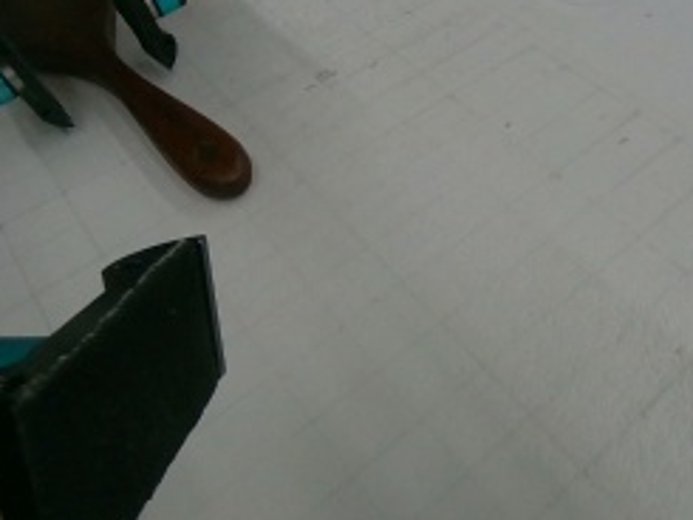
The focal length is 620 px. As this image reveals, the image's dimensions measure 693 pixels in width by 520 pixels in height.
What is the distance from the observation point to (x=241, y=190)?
229 millimetres

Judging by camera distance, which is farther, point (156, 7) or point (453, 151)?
point (156, 7)

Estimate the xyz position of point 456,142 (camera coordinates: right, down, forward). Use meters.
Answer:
(0.042, -0.045, 0.230)

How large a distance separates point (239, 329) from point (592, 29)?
19.7 centimetres

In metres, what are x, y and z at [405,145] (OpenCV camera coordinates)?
(0.023, -0.044, 0.233)

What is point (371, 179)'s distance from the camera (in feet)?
0.744

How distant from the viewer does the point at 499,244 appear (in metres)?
0.201

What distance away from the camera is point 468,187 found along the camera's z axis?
0.217 meters

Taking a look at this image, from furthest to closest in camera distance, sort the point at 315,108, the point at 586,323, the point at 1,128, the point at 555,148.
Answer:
the point at 1,128 → the point at 315,108 → the point at 555,148 → the point at 586,323

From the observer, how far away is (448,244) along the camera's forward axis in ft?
0.671

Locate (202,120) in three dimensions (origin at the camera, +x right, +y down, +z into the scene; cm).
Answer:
(-5.3, -5.3, 24.1)

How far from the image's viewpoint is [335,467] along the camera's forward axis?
16.9cm

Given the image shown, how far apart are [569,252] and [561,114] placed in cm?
6.7

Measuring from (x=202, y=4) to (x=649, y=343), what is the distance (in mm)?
260

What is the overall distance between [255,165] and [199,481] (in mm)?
116

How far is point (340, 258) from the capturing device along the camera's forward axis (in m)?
0.208

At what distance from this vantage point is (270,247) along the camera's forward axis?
216mm

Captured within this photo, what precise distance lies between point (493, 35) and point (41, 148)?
0.194 meters

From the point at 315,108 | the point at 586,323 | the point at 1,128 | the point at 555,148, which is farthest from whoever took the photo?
the point at 1,128

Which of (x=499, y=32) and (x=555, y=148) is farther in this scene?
(x=499, y=32)

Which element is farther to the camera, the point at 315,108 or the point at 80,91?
the point at 80,91

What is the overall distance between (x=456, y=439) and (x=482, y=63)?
16.2 centimetres

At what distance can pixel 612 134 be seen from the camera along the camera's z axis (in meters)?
0.220
